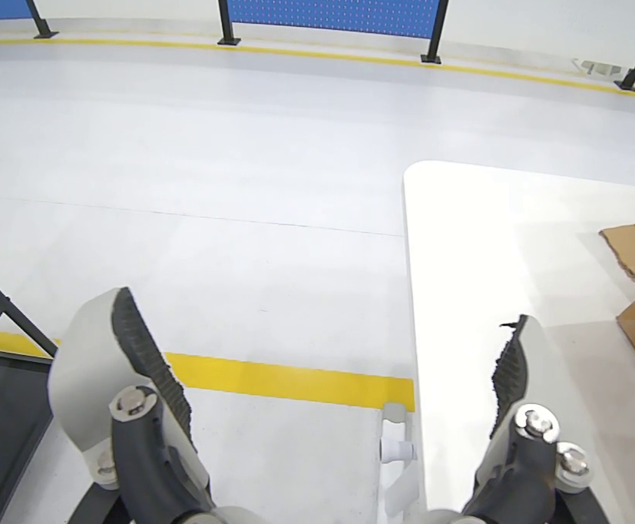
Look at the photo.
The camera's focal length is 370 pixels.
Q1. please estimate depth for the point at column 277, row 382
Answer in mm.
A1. The camera is 991 mm from the point at column 277, row 382.

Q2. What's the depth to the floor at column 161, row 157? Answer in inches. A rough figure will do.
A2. About 66 in from the camera.

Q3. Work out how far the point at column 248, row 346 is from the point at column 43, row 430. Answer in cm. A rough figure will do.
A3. The distance is about 54 cm.

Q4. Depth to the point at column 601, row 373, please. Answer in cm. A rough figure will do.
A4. Looks like 29 cm.

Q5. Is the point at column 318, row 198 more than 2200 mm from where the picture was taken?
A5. No.

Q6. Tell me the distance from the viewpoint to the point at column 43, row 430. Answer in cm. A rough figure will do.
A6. I'd estimate 85 cm.

